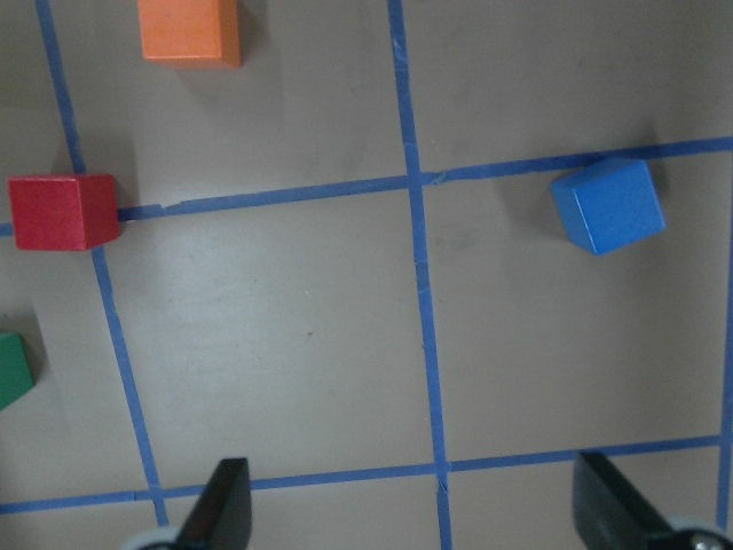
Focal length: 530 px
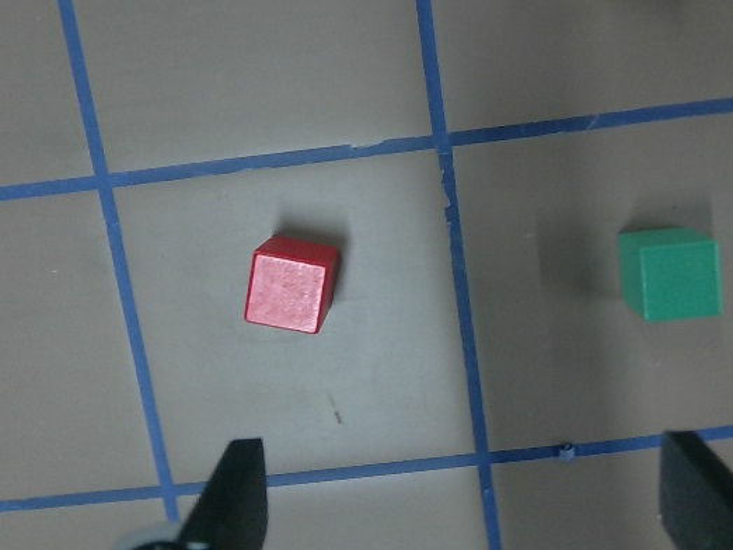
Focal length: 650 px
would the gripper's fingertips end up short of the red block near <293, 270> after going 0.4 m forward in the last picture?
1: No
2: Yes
1

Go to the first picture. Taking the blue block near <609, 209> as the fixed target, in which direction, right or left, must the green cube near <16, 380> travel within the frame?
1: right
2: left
1

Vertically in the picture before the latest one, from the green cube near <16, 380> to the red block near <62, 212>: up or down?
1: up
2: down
1

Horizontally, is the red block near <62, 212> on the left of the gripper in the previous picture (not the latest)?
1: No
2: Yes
2

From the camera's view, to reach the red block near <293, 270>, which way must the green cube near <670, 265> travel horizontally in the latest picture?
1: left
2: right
1

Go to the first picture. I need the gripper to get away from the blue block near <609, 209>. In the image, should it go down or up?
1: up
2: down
2

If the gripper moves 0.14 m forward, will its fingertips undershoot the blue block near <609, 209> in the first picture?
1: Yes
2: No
1

